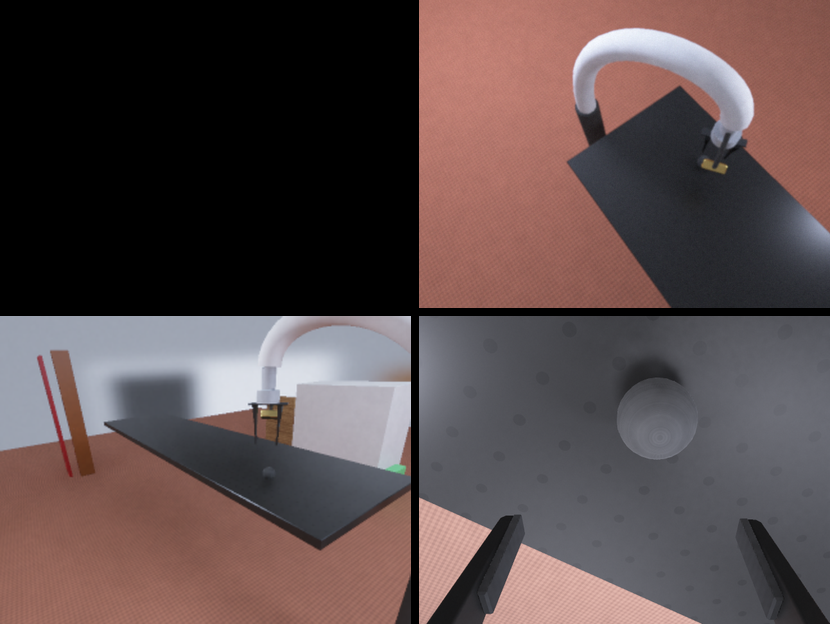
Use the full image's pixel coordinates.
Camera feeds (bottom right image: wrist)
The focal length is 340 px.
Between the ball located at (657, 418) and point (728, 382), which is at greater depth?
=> point (728, 382)
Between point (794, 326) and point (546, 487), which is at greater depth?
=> point (546, 487)
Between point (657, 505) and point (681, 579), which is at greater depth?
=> point (681, 579)
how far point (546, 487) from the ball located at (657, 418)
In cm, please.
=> It comes to 10.7cm.
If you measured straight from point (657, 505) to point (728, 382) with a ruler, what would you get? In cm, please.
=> ~9.6cm
